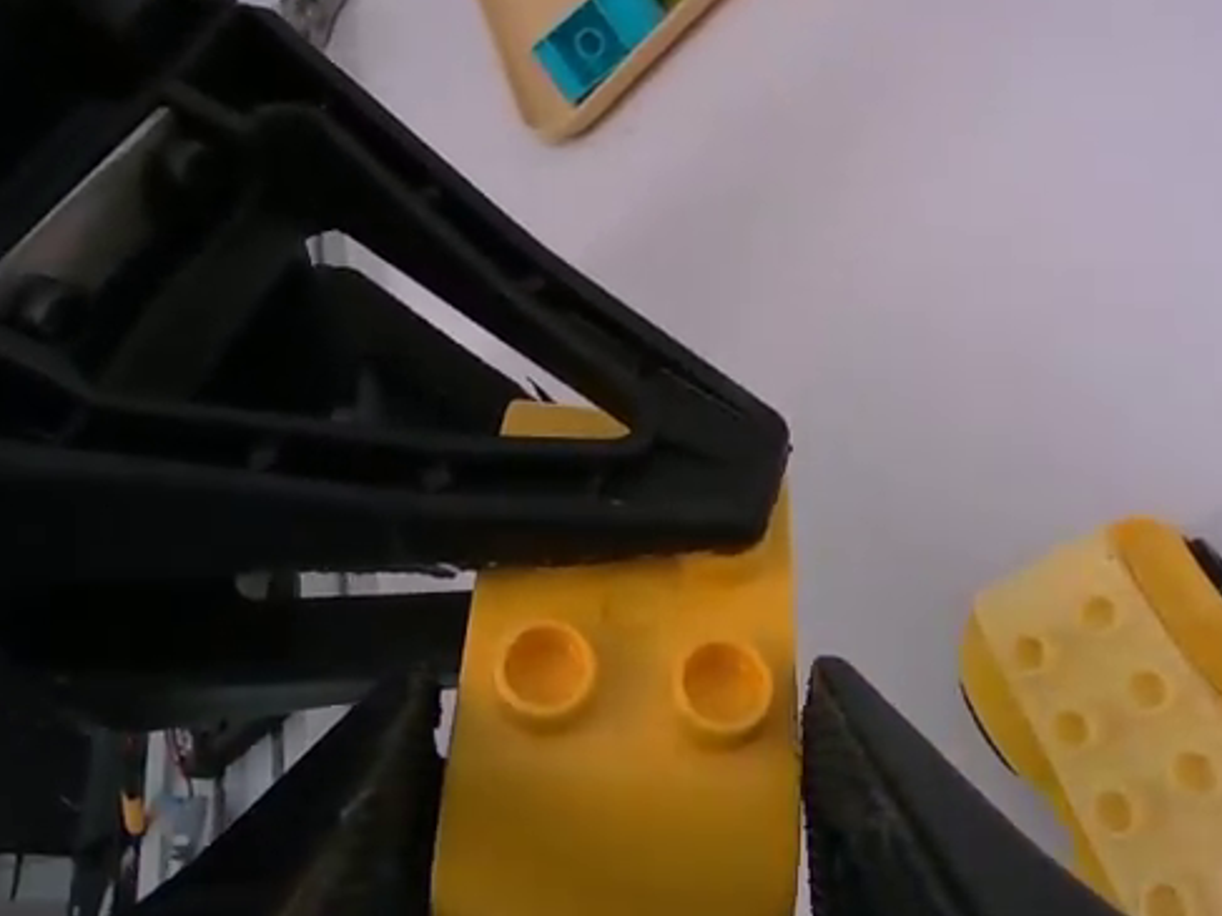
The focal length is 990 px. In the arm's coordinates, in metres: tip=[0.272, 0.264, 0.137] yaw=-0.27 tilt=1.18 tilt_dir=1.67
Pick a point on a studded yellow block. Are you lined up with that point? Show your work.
Studded yellow block: pixel (628, 744)
Spot straight below the gripper: (622, 716)
Offset right in the image ~ 0.008 m
Offset up in the image ~ -0.005 m
Image right, in the arm's axes = (cos(yaw), sin(yaw)) = (cos(-0.27), sin(-0.27)) = (0.964, -0.267)
Image up, in the arm's axes = (-sin(yaw), cos(yaw)) = (0.267, 0.964)
Move = offset right * image right + offset up * image up = 0.008 * (0.964, -0.267) + (-0.005) * (0.267, 0.964) = (0.006, -0.007) m
New position = tip + move = (0.272, 0.264) + (0.006, -0.007) = (0.278, 0.257) m
Distance to move = sqrt(0.006**2 + (-0.007)**2) = 0.009 m
Lined up (within 0.02 m)? 0.009 < 0.02, so yes
